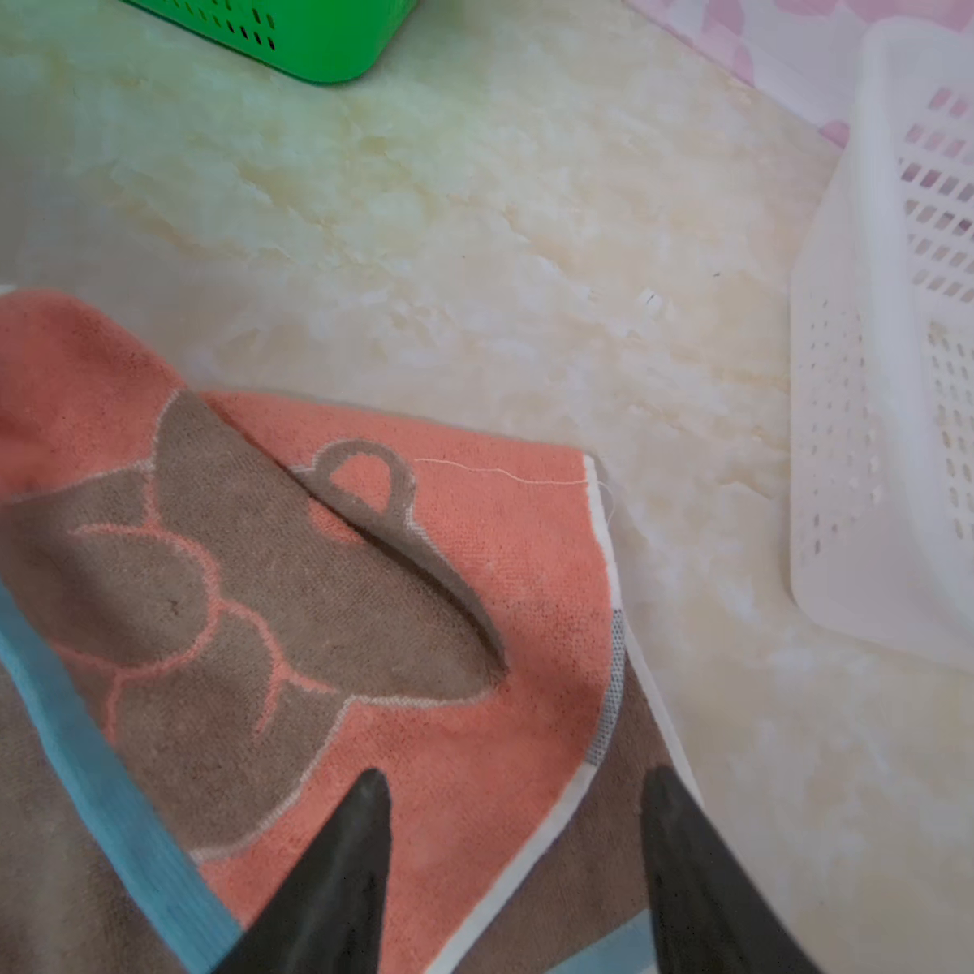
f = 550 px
<question>If the hand sits mid-frame, which side of it, right or left, has more room to spare because of the green basket seen at (319, 38)?</question>
<answer>right</answer>
<question>Should a planner that only sees the right half of the picture be able to grasp the green basket seen at (319, 38)?</question>
<answer>no</answer>
